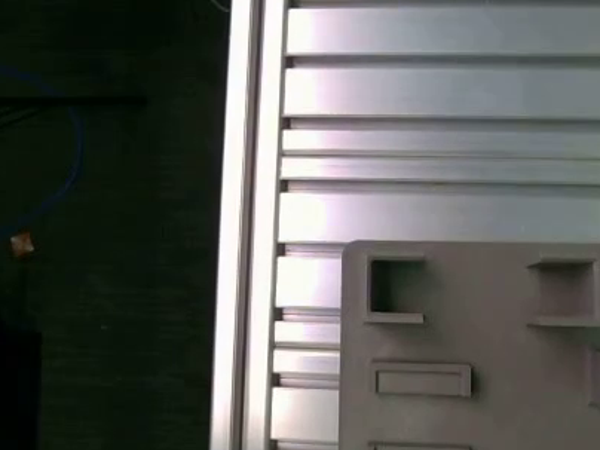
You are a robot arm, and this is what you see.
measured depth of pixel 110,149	1.28m
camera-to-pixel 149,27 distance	1.30m
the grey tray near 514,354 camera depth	0.33m
